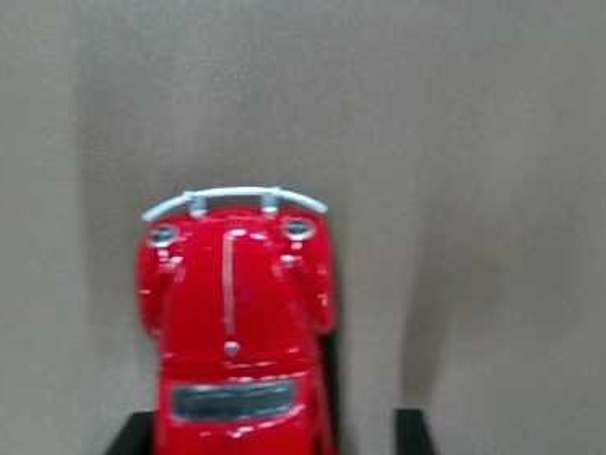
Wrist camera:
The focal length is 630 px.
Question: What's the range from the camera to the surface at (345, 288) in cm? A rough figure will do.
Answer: 15 centimeters

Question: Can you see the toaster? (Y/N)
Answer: N

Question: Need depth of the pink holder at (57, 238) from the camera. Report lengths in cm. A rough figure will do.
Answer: Not in the image

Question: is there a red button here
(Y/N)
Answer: N

